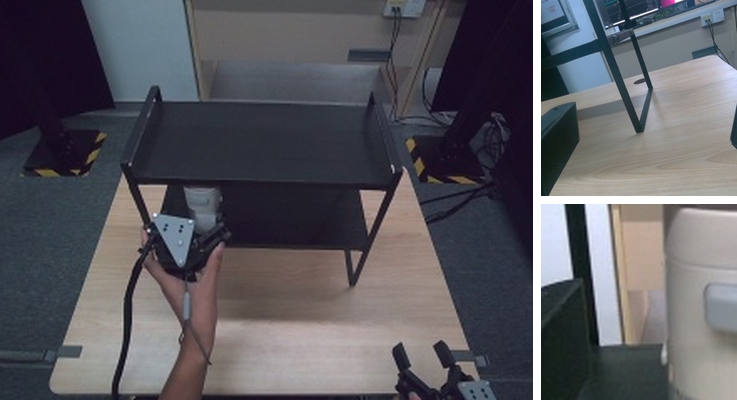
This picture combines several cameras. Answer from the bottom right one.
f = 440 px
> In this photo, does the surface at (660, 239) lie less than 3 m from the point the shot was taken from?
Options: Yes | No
Yes
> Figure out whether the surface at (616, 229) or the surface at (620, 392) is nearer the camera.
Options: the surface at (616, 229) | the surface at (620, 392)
the surface at (620, 392)
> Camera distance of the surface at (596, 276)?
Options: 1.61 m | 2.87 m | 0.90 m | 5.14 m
1.61 m
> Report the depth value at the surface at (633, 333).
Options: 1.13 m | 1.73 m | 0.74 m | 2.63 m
1.73 m
